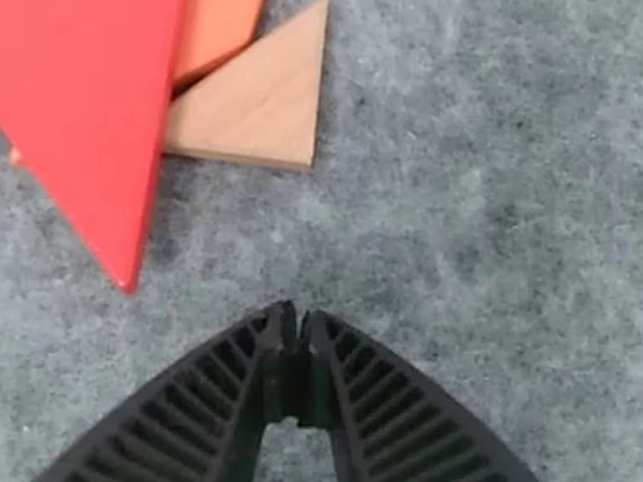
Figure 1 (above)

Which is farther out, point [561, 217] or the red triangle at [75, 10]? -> Point [561, 217]
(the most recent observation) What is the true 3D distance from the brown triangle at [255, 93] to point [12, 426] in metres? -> 0.071 meters
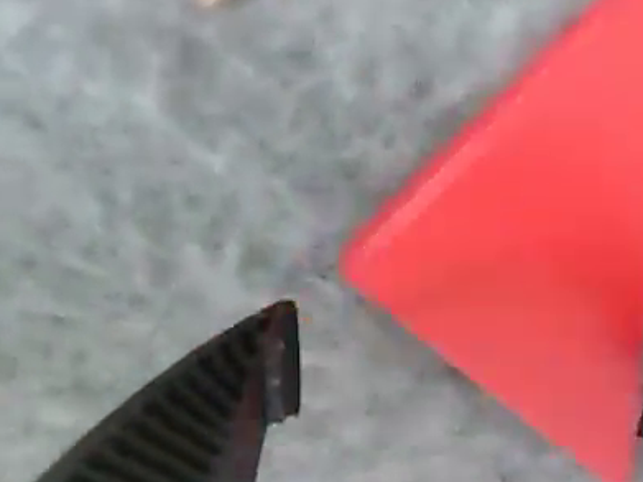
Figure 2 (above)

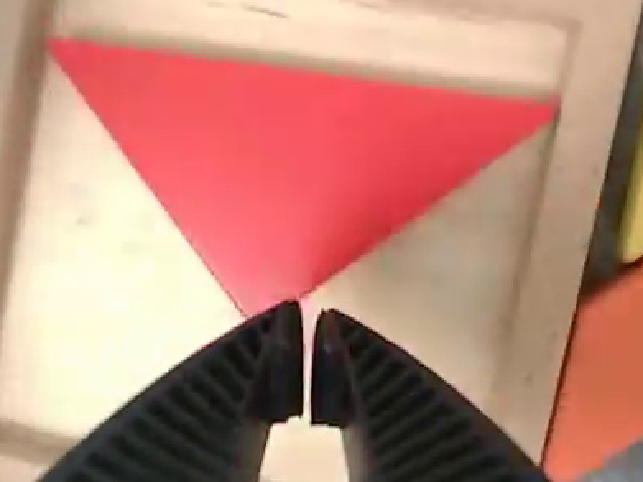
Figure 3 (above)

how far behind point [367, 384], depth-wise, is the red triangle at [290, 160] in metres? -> 0.033 meters
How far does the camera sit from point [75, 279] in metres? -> 0.150 meters
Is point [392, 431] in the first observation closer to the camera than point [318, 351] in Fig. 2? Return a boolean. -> True
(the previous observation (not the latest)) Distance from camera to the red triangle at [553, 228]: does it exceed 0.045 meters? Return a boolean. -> True
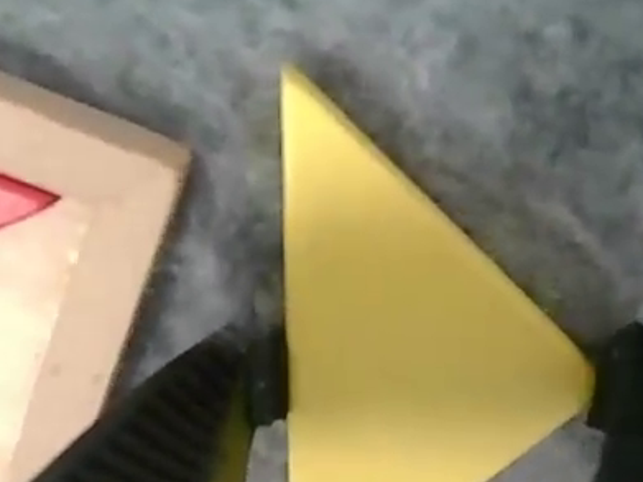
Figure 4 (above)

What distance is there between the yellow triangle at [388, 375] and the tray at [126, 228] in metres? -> 0.043 meters
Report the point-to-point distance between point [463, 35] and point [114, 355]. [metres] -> 0.065 meters
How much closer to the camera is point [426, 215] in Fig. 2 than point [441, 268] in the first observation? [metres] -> 0.030 meters
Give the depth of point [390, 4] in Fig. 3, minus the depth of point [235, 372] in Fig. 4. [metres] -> 0.029 meters
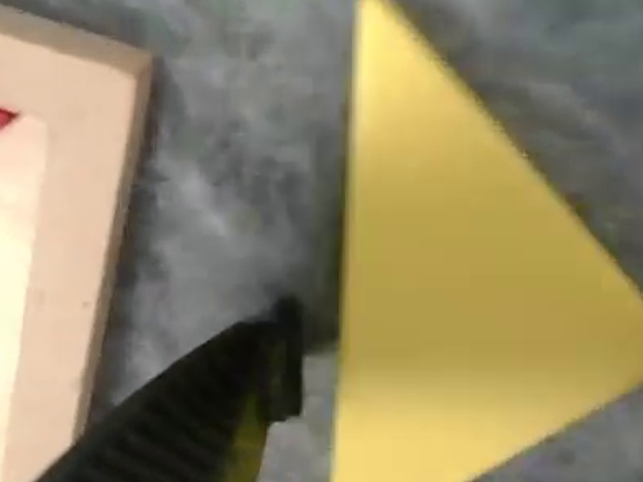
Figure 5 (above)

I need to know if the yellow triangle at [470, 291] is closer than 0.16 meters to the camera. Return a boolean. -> True
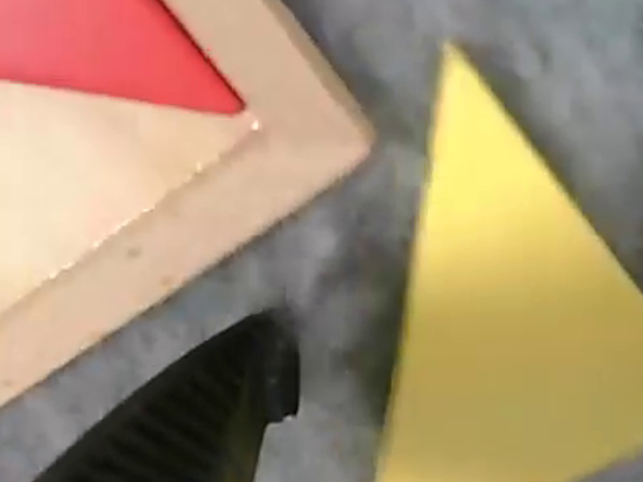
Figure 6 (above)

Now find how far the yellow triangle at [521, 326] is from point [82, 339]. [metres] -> 0.063 meters
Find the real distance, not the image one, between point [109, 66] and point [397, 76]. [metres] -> 0.037 meters
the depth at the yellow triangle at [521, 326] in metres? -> 0.107 meters
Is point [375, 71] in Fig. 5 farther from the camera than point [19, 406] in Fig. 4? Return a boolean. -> False
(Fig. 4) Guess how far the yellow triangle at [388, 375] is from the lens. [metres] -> 0.111 meters
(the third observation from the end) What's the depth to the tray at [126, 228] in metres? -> 0.098 meters
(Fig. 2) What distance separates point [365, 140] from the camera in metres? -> 0.117 meters
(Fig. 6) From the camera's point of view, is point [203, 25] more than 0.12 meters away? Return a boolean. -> False
